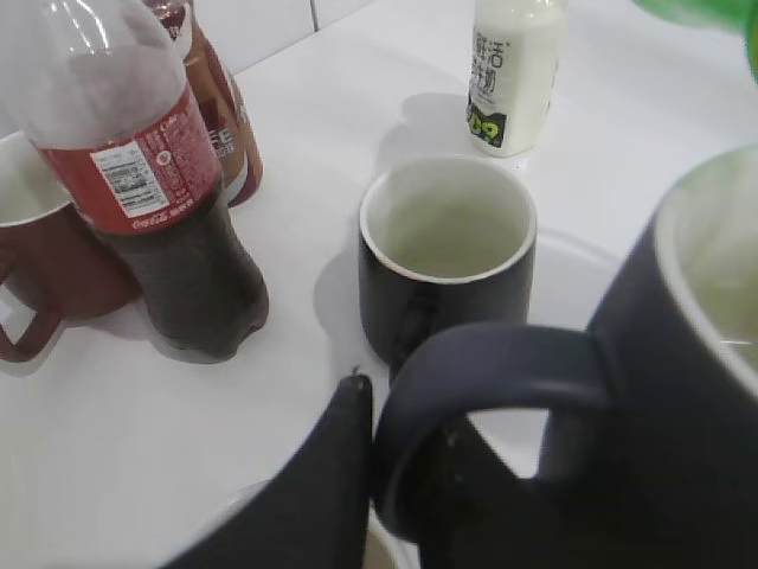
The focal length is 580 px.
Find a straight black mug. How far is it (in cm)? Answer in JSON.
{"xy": [449, 254], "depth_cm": 33.7}
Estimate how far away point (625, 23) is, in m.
0.508
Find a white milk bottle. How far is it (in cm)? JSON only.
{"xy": [512, 71], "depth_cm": 36.0}
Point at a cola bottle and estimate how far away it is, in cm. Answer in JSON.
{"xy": [155, 191], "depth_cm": 22.0}
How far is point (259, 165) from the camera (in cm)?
40.8
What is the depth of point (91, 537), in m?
0.266
